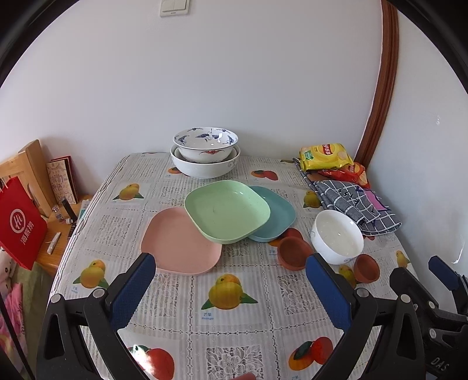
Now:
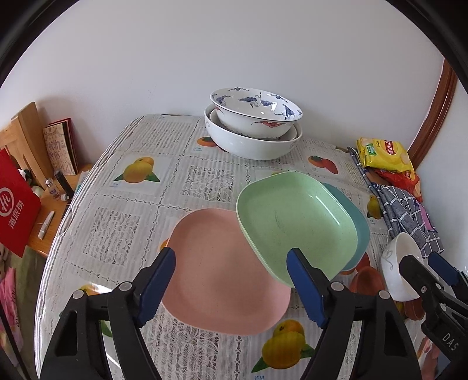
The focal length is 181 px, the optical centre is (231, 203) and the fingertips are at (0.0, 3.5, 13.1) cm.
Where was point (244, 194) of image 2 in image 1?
[190, 196]
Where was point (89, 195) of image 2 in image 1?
[96, 209]
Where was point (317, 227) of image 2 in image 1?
[241, 212]
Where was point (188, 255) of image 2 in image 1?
[160, 236]
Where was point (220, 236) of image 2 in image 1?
[180, 223]
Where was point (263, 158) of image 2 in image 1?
[213, 176]
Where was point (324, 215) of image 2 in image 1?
[247, 203]
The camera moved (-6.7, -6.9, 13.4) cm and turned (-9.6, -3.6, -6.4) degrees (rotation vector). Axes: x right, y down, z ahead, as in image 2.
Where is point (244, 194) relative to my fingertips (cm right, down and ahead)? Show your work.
Same point in image 1: (190, 196)
Lens distortion: small
Without the rotation = (190, 196) rotated by (9.6, 3.6, 6.4) degrees = (204, 161)
Disparity in x = 204 - 244 = -40 px
Pixels from centre = 204 - 231 = -27 px
Depth = (focal length * move right - pixels from centre * move ahead) / disparity = (181 * (-6.7) - (-27) * 13.4) / (-40) = (-1212.7 - (-361.8)) / (-40) = -850.9 / (-40) = 21.3 cm
Right of the camera = (x - centre x) * depth / focal length = (244 - 231) * 21.3 / 181 = 1.5 cm
Down from the camera = (y - centre y) * depth / focal length = (194 - 203) * 21.3 / 181 = -1.1 cm
From the fingertips = (right, down, depth) - fingertips = (1.5, -1.1, 21.3) - (0.0, 3.5, 13.1) = (1.5, -4.6, 8.2) cm
Between the fingers? no
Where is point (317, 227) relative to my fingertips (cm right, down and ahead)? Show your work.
Same point in image 1: (241, 212)
Lens distortion: too large to triangulate
Depth by eye ≈ 21.3 cm
Right of the camera ≈ 11.2 cm
Down from the camera ≈ 3.1 cm
From the fingertips = (right, down, depth) - fingertips = (11.2, 3.1, 21.3) - (0.0, 3.5, 13.1) = (11.2, -0.4, 8.2) cm
Between the fingers? no
